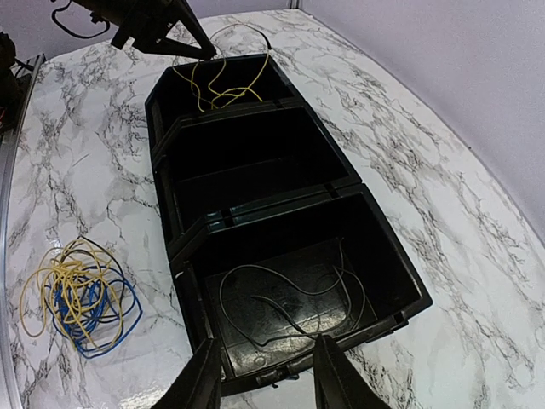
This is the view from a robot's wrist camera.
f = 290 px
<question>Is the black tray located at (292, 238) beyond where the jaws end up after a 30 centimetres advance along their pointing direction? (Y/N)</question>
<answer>N</answer>
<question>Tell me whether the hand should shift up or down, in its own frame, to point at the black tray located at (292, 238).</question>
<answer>down</answer>
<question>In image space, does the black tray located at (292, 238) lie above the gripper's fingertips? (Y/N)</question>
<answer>Y</answer>
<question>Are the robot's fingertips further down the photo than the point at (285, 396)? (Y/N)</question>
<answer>N</answer>
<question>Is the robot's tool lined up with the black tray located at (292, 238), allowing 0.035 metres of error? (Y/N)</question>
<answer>N</answer>
